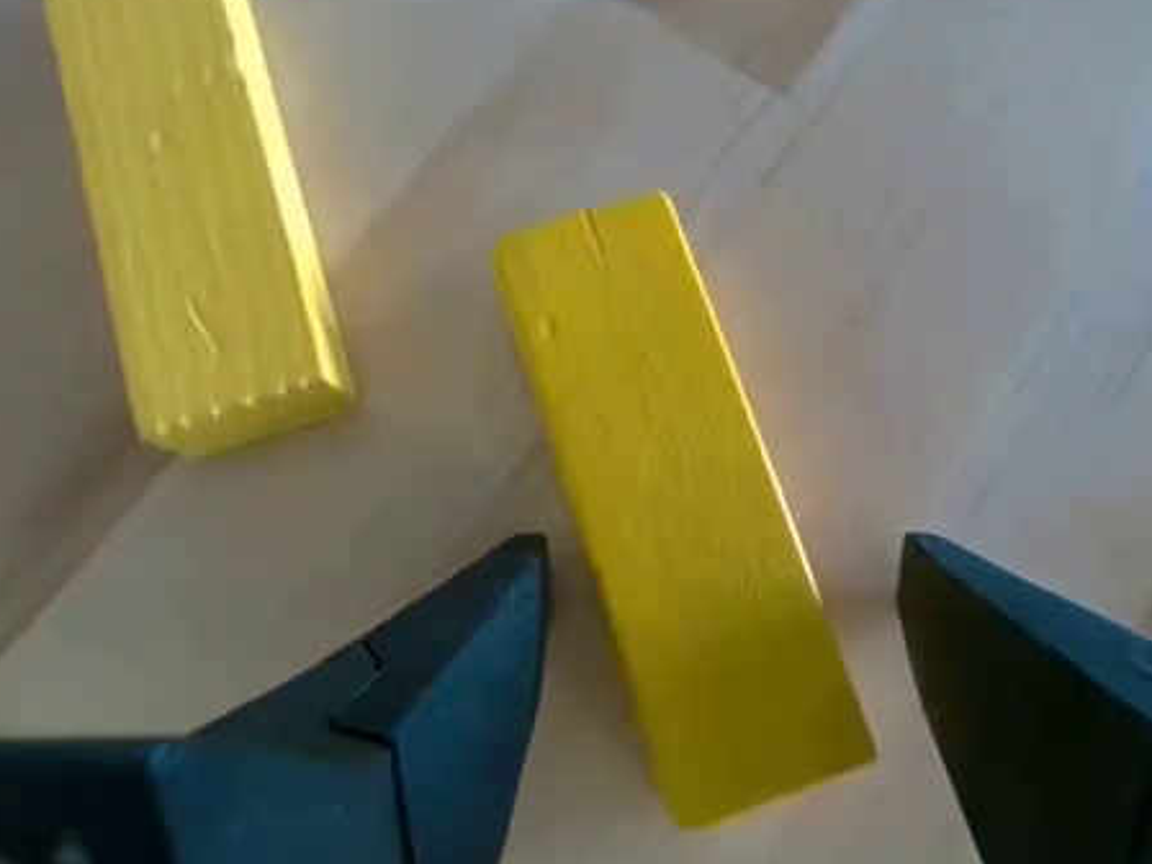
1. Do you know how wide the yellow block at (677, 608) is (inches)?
0.9 in.
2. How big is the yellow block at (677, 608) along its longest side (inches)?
2.9 in.
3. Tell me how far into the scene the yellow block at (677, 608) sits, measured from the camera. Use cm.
9.4 cm.
